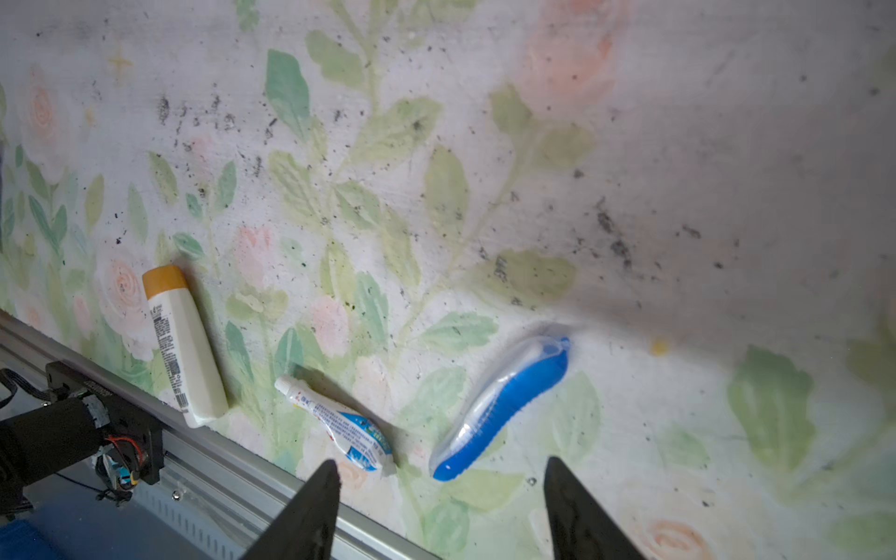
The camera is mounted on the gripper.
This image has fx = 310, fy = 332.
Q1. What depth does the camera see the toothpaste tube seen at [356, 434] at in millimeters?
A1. about 204 millimeters

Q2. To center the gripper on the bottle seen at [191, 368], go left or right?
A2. left

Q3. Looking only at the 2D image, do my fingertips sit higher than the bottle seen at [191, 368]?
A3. no

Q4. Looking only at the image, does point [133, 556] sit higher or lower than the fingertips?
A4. lower

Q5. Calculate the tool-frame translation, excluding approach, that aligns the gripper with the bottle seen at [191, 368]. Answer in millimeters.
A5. left: 191 millimeters, then down: 67 millimeters

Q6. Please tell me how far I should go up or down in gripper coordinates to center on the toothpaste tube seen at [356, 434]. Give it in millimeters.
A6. down: 80 millimeters

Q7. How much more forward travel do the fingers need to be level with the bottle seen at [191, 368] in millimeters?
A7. about 126 millimeters

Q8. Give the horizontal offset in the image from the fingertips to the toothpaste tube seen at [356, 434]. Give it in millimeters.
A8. left: 55 millimeters

